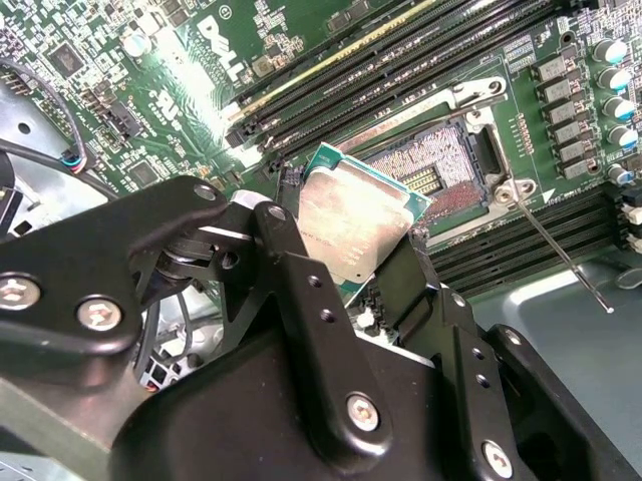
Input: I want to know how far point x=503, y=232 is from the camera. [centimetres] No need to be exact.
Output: 22 centimetres
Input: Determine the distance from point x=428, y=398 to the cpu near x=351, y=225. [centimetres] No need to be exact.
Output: 7 centimetres
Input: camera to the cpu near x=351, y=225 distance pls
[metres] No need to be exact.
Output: 0.15 metres
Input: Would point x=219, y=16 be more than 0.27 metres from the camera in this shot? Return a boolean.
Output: false
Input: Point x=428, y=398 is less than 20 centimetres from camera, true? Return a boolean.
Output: true
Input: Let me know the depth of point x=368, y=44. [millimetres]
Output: 166 millimetres
